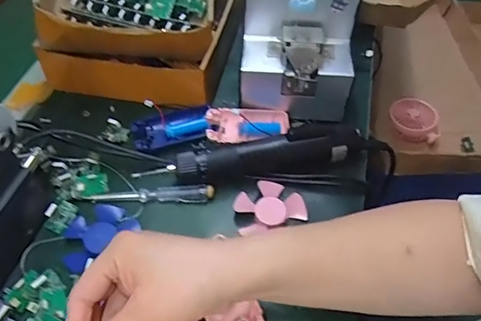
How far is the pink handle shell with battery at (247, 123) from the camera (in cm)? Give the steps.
Opposite edges: (205, 130), (289, 126)
True span parallel to the image plane ≈ 9.6 cm
Span in the image = √((289 − 205)² + (130 − 126)²) = 84 px
Focal length ≈ 440 px
Distance = focal length × true span ÷ span in the image = 440 × 9.6 ÷ 84 = 50.3 cm
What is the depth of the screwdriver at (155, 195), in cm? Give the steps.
Opposite edges: (77, 196), (213, 196)
True span parallel to the image plane ≈ 14.0 cm
Span in the image = 213 − 77 = 136 px
Distance = focal length × true span ÷ span in the image = 440 × 14.0 ÷ 136 = 45.3 cm
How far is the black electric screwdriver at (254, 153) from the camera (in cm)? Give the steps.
Opposite edges: (168, 170), (358, 132)
True span parallel to the image plane ≈ 20.8 cm
Span in the image = √((358 − 168)² + (170 − 132)²) = 194 px
Distance = focal length × true span ÷ span in the image = 440 × 20.8 ÷ 194 = 47.2 cm
